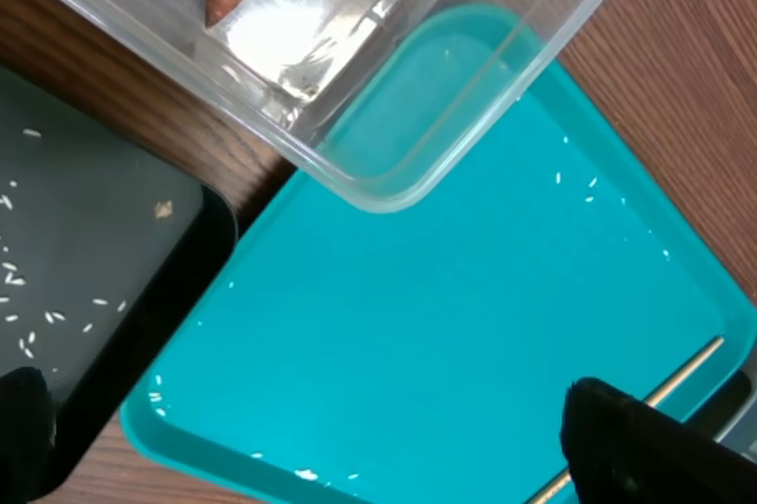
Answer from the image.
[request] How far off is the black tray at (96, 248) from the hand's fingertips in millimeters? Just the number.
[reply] 189
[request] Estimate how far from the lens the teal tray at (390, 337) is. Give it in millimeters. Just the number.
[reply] 331
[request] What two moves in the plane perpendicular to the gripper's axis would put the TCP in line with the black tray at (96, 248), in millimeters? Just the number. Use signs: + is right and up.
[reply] [-101, -57]
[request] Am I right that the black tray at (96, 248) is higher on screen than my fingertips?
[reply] yes
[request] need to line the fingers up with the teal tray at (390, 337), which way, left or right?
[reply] right
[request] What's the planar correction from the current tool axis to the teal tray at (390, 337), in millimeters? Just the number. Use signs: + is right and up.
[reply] [51, -145]
